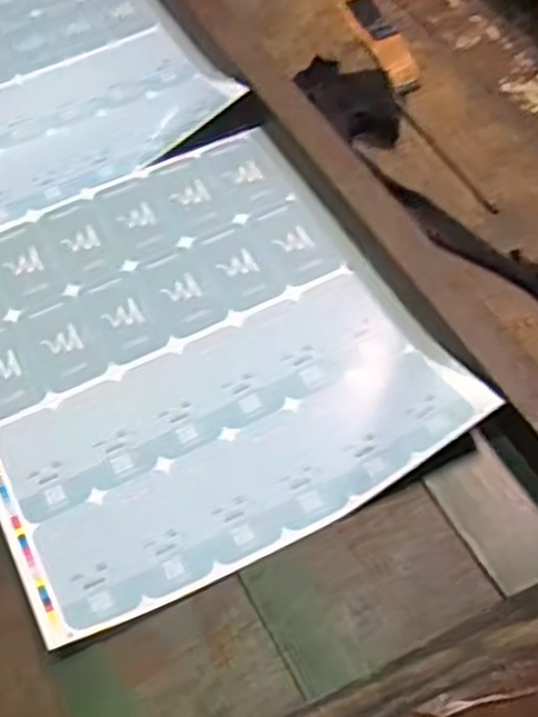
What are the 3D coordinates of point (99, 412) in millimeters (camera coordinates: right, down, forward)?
(-134, 43, 653)

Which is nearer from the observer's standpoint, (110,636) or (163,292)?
(110,636)

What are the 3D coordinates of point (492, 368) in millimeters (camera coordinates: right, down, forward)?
(166, 8, 631)

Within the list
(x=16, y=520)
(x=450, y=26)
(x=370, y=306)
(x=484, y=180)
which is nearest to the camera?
(x=16, y=520)

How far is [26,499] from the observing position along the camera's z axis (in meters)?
0.61

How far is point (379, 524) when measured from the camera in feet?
1.94

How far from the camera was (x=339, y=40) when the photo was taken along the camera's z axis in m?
0.92

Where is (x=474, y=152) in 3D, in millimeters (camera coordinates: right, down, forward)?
(189, -189, 803)

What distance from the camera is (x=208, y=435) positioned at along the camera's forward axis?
0.64 meters

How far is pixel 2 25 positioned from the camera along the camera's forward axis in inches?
37.46

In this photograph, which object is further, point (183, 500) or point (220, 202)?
point (220, 202)

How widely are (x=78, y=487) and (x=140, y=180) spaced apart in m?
0.32

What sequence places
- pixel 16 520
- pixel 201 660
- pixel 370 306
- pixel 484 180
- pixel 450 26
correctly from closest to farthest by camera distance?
pixel 201 660 → pixel 16 520 → pixel 370 306 → pixel 484 180 → pixel 450 26

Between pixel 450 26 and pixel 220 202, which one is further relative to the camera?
pixel 450 26

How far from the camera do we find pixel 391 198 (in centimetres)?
71.7

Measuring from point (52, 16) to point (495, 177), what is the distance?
524mm

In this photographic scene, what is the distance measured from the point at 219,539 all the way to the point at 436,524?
0.15m

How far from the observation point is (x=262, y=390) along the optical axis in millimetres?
661

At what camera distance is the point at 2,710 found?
0.53 metres

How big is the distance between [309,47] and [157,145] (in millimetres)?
215

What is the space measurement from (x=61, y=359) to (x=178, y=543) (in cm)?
19.6

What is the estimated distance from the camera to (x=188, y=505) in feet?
1.98

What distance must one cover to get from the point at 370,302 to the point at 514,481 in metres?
0.19
